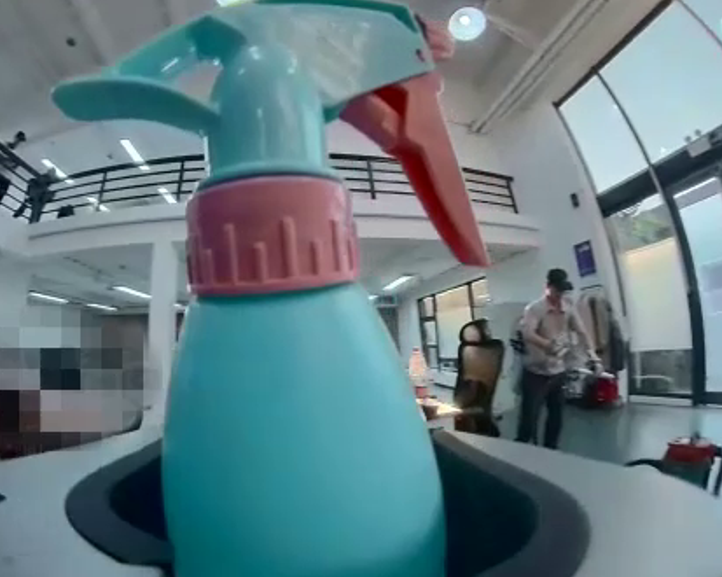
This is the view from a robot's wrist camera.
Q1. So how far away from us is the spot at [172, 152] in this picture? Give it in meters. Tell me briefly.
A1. Looks like 3.23 m.

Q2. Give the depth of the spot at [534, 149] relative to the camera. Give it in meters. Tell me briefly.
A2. 3.64 m, roughly.

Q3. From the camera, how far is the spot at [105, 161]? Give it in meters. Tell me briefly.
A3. 3.07 m.

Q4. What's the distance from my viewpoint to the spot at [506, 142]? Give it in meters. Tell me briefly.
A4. About 4.12 m from the camera.

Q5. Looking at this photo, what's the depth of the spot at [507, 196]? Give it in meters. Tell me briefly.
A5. 4.05 m or so.

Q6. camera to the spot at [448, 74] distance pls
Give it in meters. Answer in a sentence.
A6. The depth is 4.09 m.

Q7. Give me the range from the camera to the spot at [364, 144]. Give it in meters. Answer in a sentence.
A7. That's 3.64 m.

